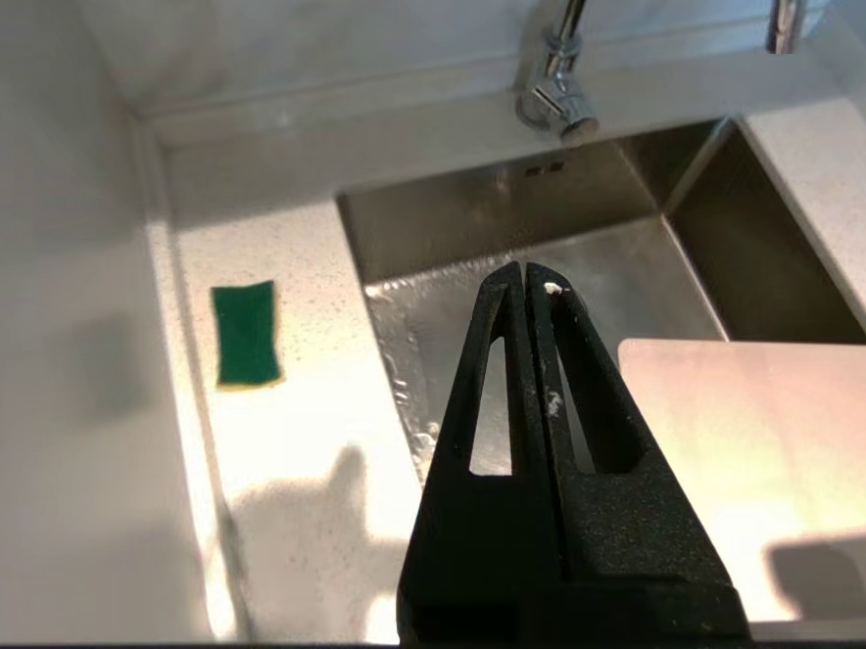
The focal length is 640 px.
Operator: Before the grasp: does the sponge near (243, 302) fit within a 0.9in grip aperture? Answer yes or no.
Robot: no
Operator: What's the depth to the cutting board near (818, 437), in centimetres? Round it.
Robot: The depth of the cutting board near (818, 437) is 61cm.
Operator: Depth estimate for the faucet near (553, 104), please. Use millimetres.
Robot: The camera is separated from the faucet near (553, 104) by 657mm.
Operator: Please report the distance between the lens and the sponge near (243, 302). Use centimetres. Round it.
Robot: Measured from the camera, the sponge near (243, 302) is 58cm away.
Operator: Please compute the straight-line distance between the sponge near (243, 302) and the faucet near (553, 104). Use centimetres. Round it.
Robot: Taking depth into account, the sponge near (243, 302) and the faucet near (553, 104) are 37cm apart.
